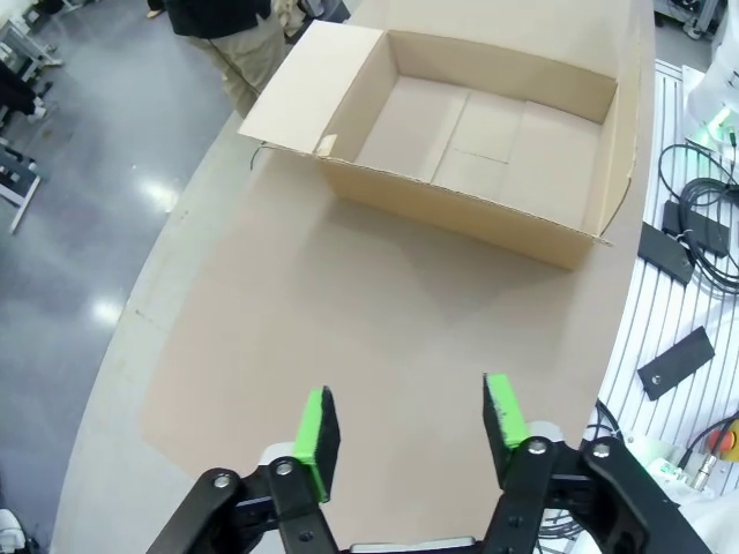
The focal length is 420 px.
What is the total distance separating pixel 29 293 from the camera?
205.1 centimetres

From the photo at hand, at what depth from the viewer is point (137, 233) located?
6.262 feet

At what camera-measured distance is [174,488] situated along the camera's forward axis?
56.80 inches

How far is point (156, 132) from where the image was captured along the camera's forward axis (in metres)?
2.12

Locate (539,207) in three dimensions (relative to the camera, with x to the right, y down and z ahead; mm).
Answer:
(239, -101, 534)

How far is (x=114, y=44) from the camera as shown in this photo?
2.70 m

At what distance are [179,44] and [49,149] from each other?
1.32 m

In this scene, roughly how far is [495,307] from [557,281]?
0.09m

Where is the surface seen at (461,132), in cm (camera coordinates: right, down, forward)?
(14.5, -22.5, 59.6)

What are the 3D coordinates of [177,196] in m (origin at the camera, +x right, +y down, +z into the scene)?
(-0.935, -0.416, 1.908)

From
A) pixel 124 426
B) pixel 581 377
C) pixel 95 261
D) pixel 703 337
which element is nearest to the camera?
pixel 581 377

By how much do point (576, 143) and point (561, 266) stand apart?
20.1cm

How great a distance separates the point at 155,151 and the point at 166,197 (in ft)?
1.24

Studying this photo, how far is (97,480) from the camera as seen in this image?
1537mm

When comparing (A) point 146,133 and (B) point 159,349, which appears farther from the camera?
(A) point 146,133

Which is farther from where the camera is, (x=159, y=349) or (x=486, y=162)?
(x=159, y=349)

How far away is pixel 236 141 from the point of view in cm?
191.0

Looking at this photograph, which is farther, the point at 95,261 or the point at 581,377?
the point at 95,261

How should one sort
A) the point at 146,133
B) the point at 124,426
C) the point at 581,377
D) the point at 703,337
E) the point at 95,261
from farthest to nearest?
the point at 146,133
the point at 95,261
the point at 124,426
the point at 703,337
the point at 581,377

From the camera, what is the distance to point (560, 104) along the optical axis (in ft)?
1.81

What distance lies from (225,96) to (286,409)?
2035 millimetres

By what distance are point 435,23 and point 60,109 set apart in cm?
352.9

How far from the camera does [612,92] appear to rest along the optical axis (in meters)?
0.47
